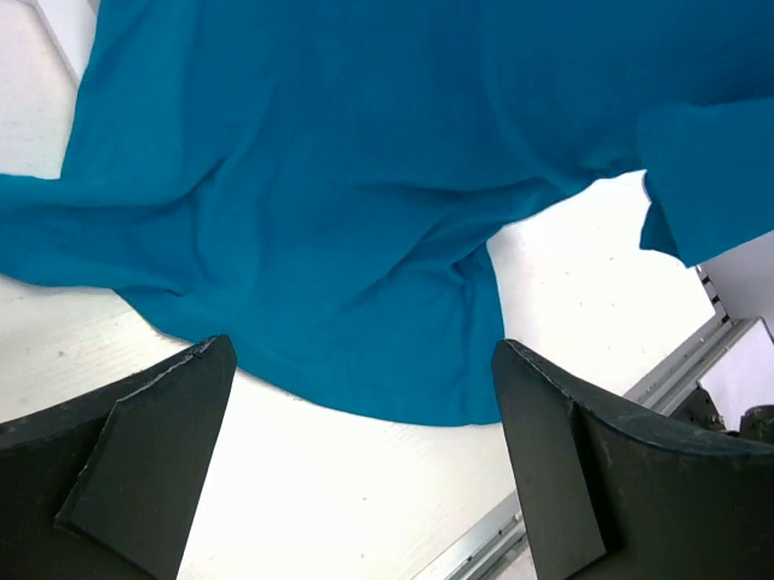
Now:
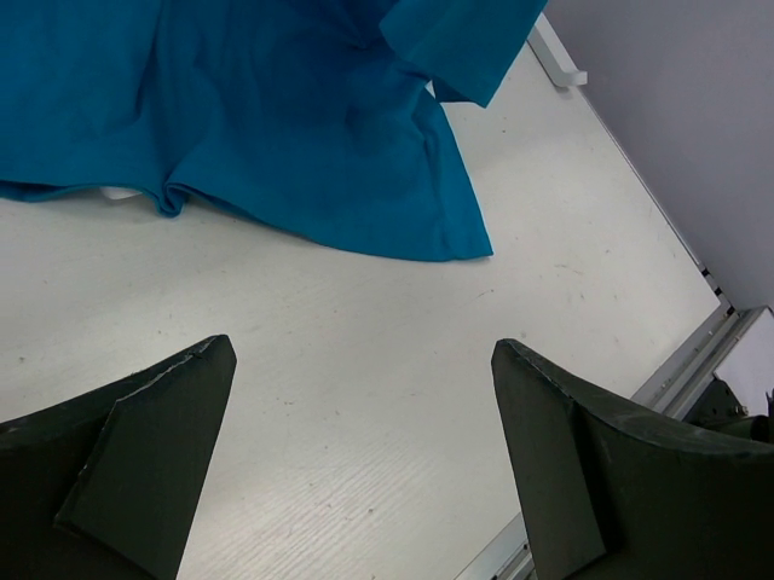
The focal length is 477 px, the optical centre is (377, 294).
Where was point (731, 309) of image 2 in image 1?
[725, 318]
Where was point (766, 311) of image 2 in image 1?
[759, 322]
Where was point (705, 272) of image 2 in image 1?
[706, 280]
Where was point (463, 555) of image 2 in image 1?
[445, 538]
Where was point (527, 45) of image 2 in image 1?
hidden
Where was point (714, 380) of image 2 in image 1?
[696, 388]
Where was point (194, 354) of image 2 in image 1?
on the gripper
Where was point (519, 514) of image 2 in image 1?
[498, 504]
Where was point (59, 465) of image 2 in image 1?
on the gripper
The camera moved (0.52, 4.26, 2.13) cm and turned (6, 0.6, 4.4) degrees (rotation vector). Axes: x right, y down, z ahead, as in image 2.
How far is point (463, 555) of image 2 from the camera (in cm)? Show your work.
In image 1: (445, 538)
Lens distortion: small
Without the rotation = (445, 538) rotated by (-6, -0.6, -4.4) degrees = (466, 598)
Shift in y = 598 - 555 = 43 px
Pixels from centre = 598 - 294 = 304 px
Depth = (focal length · move down - pixels from centre · move ahead) / shift = (477 · 4.26 - 304 · 2.13) / 43 = (2032.02 - 647.52) / 43 = 1384.5 / 43 = 32.2 cm
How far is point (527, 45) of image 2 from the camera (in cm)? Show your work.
In image 1: hidden, so can't triangulate
Depth by eye ≈ 61.5 cm
